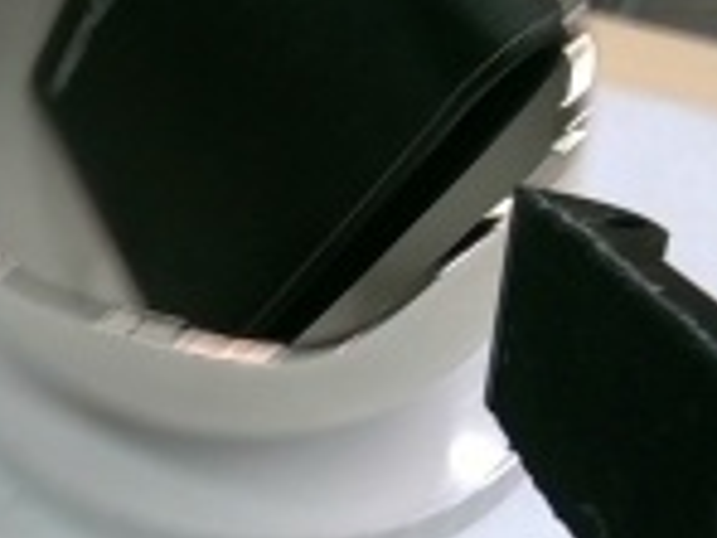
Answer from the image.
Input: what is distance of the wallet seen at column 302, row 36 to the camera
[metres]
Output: The wallet seen at column 302, row 36 is at a depth of 0.191 m.
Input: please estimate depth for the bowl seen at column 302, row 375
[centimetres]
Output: The camera is separated from the bowl seen at column 302, row 375 by 18.8 cm.
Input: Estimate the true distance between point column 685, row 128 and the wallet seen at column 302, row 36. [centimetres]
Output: The Euclidean distance from point column 685, row 128 to the wallet seen at column 302, row 36 measures 21.5 cm.
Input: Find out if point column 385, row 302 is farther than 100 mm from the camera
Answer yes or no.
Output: Yes
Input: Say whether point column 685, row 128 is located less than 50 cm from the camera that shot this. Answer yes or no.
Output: Yes
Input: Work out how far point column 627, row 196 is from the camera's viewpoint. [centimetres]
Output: Point column 627, row 196 is at a depth of 34.5 cm.
